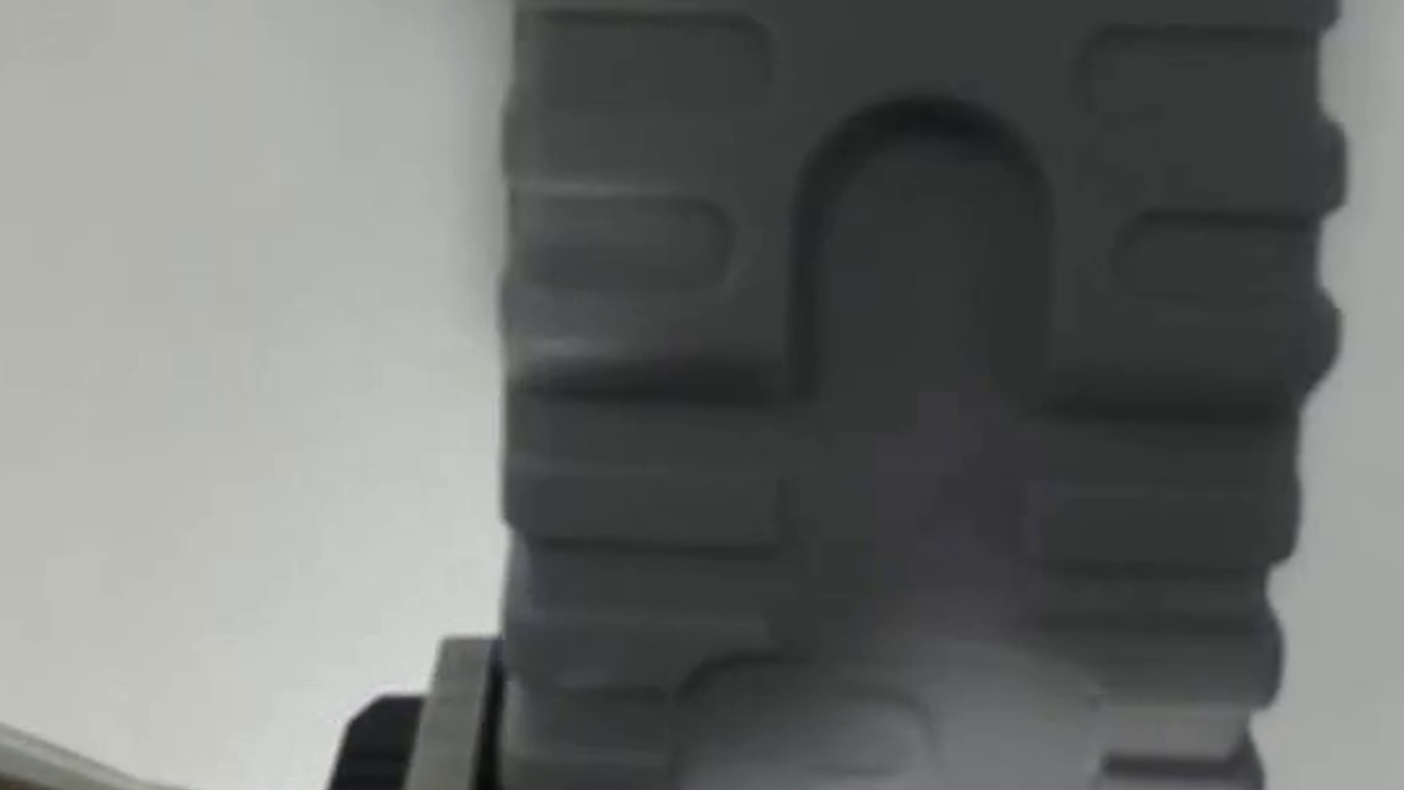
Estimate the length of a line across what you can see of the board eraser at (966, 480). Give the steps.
Physical span ≈ 5.3 cm
Edges: (504, 468), (1299, 490)
Span in pixels = √((1299 - 504)² + (490 - 468)²) = 795 px
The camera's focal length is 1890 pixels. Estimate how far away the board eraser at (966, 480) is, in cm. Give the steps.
Distance = focal length × physical span / span in pixels = 1890 × 5.3 / 795 = 12.6 cm
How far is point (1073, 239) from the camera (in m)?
0.121
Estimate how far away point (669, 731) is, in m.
0.130
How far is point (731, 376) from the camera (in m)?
0.124
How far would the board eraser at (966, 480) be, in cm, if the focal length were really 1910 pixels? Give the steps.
Distance = focal length × physical span / span in pixels = 1910 × 5.3 / 795 = 12.7 cm
